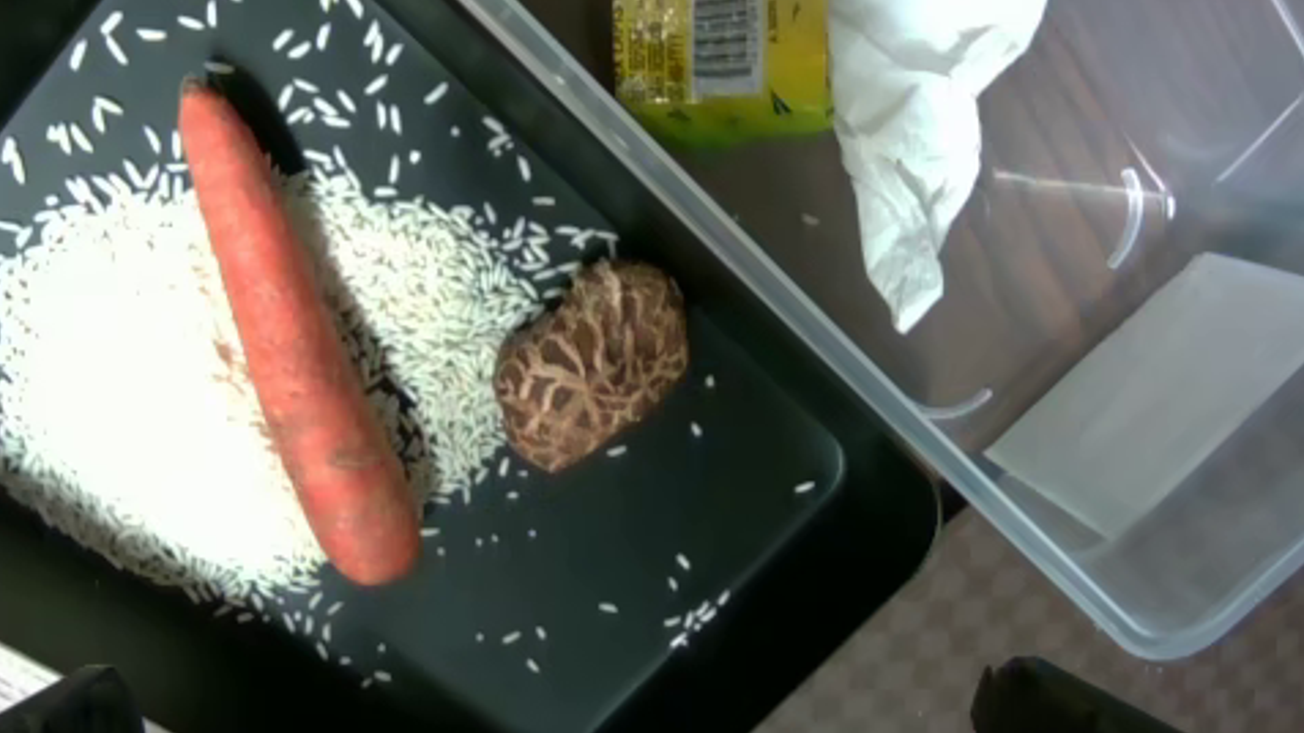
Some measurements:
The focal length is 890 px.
[request] If the robot was trying to centre the carrot, did its aim overshoot to the left?
[reply] No
[request] Where should a robot be, right or left of the carrot, to push it away from the side edge of the picture it's nearest?
[reply] Left
